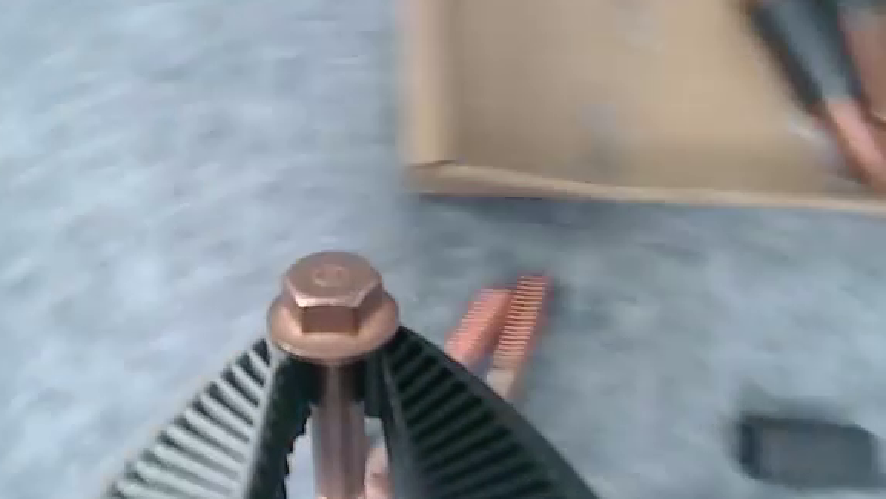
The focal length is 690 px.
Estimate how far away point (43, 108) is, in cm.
20.9
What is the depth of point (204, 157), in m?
0.205
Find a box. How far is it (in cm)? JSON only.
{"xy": [581, 37], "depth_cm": 20.8}
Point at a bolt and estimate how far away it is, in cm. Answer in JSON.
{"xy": [335, 312], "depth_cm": 10.8}
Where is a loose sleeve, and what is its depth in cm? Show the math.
Location: (808, 450)
Endpoints: (807, 488), (812, 414)
Size in pixels = sqrt((812 - 807)**2 + (488 - 414)**2) = 74 px
Real size ~ 2.0 cm
Depth = focal length * real size / size in pixels = 690 * 2.0 / 74 = 18.6 cm
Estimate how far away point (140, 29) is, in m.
0.210
